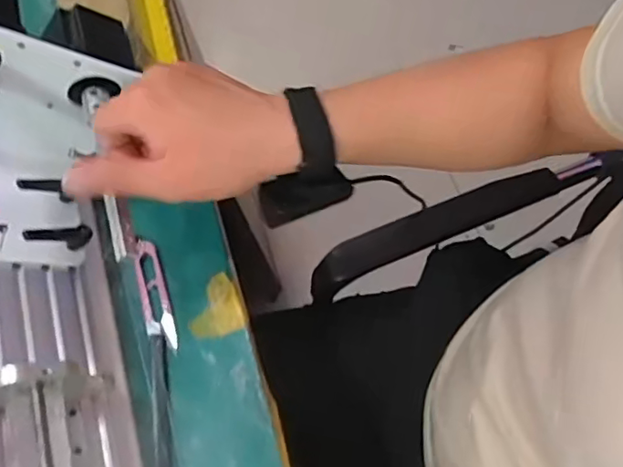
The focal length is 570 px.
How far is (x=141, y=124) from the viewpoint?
0.360 m

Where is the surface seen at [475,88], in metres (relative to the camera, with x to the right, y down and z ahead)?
(0.118, -0.104, 0.404)

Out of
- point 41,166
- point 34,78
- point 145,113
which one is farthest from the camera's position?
point 41,166

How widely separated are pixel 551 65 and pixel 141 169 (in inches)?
11.55

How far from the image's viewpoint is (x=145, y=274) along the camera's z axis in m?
0.486

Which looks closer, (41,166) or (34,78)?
(34,78)

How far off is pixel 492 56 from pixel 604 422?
261 millimetres

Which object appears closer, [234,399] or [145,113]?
[145,113]

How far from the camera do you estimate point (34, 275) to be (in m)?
0.430

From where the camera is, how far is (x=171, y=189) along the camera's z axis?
366 millimetres

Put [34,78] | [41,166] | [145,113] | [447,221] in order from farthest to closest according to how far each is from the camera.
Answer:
[447,221] → [41,166] → [34,78] → [145,113]

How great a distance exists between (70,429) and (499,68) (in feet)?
1.247

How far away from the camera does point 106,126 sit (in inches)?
14.60

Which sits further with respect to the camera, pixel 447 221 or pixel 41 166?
pixel 447 221

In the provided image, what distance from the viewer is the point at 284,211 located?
1.361 ft

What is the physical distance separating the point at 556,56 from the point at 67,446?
424 mm

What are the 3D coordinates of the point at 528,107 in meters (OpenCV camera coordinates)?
(0.157, -0.091, 0.405)

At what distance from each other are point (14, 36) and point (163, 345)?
241mm

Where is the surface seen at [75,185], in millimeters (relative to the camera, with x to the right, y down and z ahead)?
(-146, -30, 365)

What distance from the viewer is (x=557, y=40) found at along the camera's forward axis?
413 millimetres

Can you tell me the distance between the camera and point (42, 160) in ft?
1.566

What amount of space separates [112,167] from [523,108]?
28.3 centimetres

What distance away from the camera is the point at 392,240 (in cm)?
59.7
